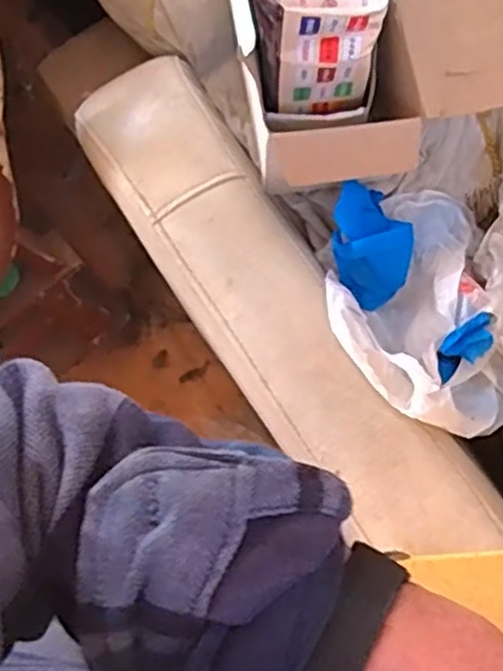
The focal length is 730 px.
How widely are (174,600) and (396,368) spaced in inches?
18.16

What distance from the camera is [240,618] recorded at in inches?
9.92

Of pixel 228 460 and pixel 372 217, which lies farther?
pixel 372 217

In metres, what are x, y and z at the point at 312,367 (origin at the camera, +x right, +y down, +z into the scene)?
(0.059, 0.031, 0.697)

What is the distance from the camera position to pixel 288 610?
0.838 feet

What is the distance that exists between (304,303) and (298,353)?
5.0 cm

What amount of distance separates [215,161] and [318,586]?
23.06 inches

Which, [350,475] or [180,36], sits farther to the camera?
[180,36]

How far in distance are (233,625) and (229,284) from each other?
0.497 m

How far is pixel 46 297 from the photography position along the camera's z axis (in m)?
1.165

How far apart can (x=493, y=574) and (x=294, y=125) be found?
0.444 meters

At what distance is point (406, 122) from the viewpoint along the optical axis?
0.670 m

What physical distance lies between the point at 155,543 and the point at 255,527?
0.112 ft

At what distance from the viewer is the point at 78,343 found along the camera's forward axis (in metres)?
1.312

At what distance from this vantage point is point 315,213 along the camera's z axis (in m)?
0.849

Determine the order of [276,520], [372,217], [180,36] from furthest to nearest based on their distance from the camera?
[180,36], [372,217], [276,520]

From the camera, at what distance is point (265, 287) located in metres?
0.719

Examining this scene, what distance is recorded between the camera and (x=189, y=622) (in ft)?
0.844

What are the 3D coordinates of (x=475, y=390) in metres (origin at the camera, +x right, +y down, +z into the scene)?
(0.224, 0.055, 0.713)

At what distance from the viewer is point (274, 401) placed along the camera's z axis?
0.696 m

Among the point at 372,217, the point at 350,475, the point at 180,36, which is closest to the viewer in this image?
the point at 350,475

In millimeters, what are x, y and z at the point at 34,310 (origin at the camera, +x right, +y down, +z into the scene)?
(-320, -38, 1129)

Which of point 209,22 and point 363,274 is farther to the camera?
point 209,22
